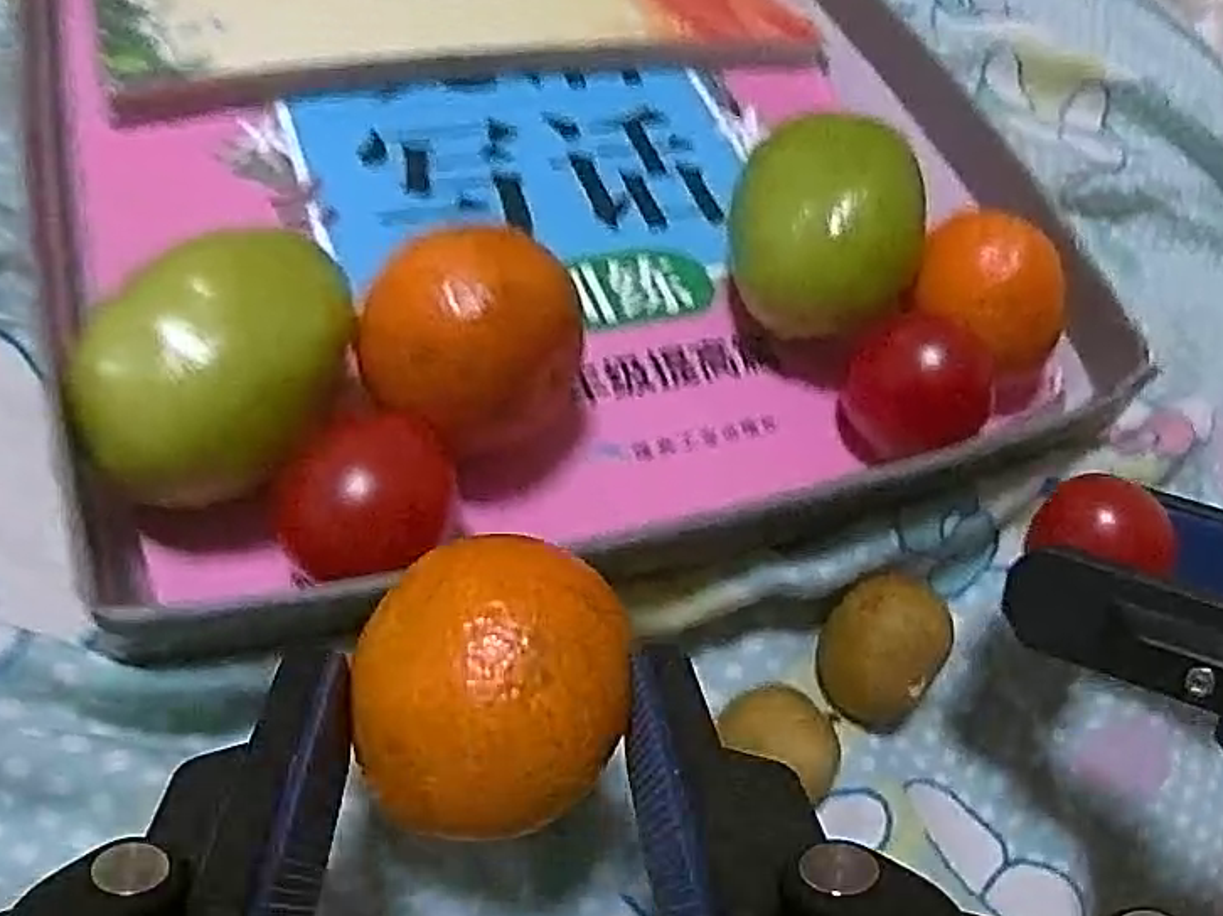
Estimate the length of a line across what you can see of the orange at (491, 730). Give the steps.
Actual span ≈ 3.6 cm
Endpoints: (491, 536), (491, 837)
Span in pixels = 837 − 536 = 301 px
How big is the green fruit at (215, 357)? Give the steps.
Actual span ≈ 4.9 cm
Endpoints: (102, 471), (323, 251)
Span in pixels = √((323 − 102)² + (471 − 251)²) = 312 px
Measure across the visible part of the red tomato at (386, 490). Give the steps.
Actual span ≈ 2.8 cm
Endpoints: (272, 508), (454, 480)
Span in pixels = √((454 − 272)² + (508 − 480)²) = 184 px
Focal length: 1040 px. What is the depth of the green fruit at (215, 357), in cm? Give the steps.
Distance = focal length × actual span / span in pixels = 1040 × 4.9 / 312 = 16.3 cm
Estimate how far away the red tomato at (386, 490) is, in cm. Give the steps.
Distance = focal length × actual span / span in pixels = 1040 × 2.8 / 184 = 15.8 cm
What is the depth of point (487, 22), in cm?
25.3
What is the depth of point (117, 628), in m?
0.130
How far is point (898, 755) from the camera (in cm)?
18.4
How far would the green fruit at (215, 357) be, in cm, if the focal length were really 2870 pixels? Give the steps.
Distance = focal length × actual span / span in pixels = 2870 × 4.9 / 312 = 45.1 cm
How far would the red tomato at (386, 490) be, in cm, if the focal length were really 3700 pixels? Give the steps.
Distance = focal length × actual span / span in pixels = 3700 × 2.8 / 184 = 56.3 cm
